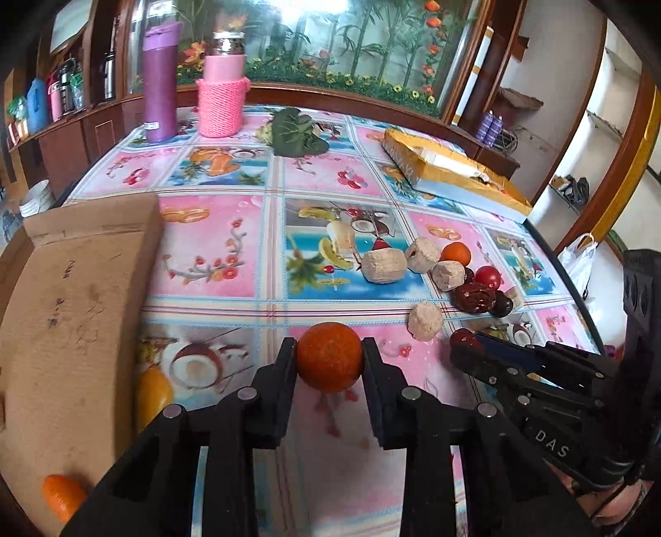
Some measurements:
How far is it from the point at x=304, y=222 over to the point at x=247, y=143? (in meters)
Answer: 0.22 m
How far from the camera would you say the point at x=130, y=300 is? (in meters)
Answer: 0.11 m
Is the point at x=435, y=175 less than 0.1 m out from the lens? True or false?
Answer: false
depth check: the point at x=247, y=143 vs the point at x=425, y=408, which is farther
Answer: the point at x=247, y=143
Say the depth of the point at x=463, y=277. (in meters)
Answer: 0.21 m
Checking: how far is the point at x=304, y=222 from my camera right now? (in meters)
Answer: 0.24 m
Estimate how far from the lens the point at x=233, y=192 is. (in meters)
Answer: 0.25 m
